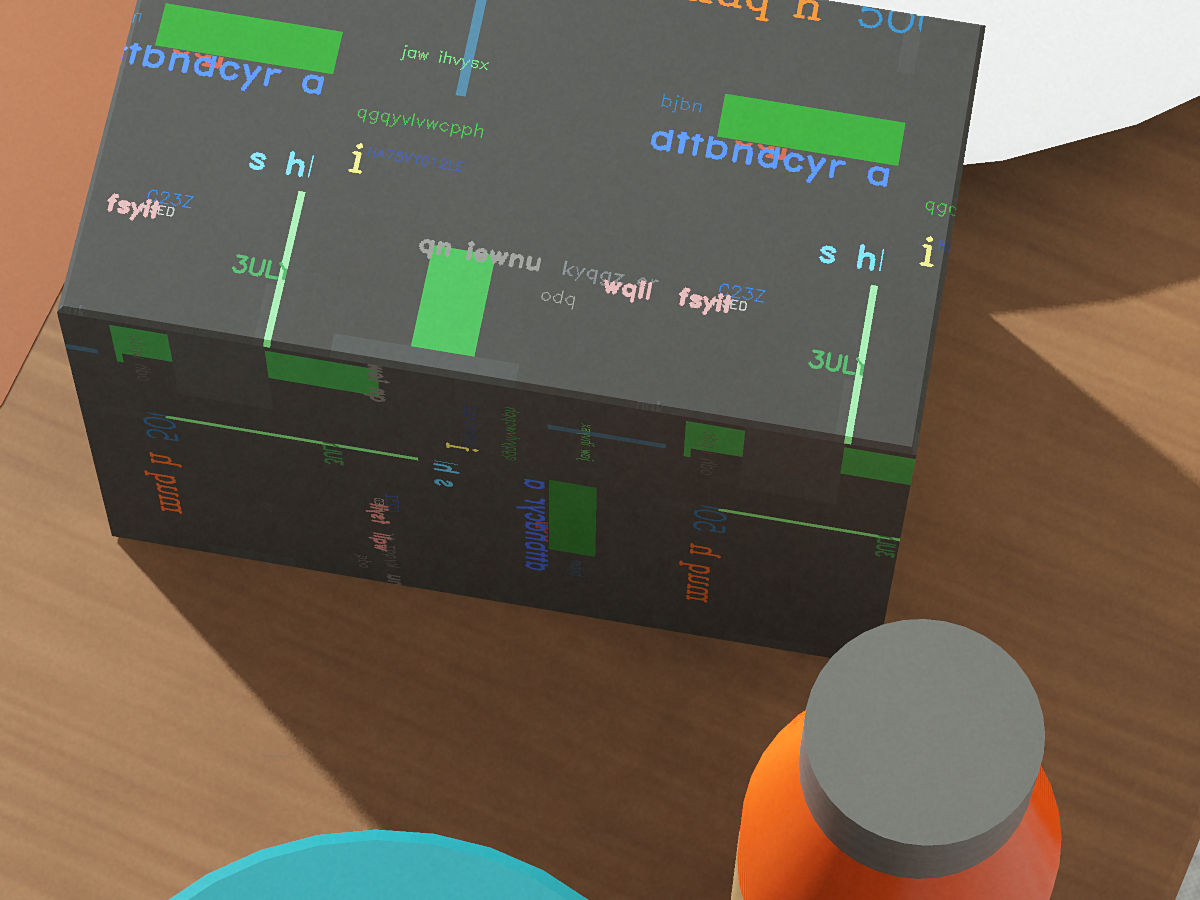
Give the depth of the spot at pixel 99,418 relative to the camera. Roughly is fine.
The distance from the camera to the spot at pixel 99,418 comes out to 63 cm.

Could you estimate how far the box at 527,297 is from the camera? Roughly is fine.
In camera coordinates, the box at 527,297 has a depth of 60 cm.

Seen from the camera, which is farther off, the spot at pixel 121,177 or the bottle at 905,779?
Between the spot at pixel 121,177 and the bottle at 905,779, the object deeper in the scene is the spot at pixel 121,177.

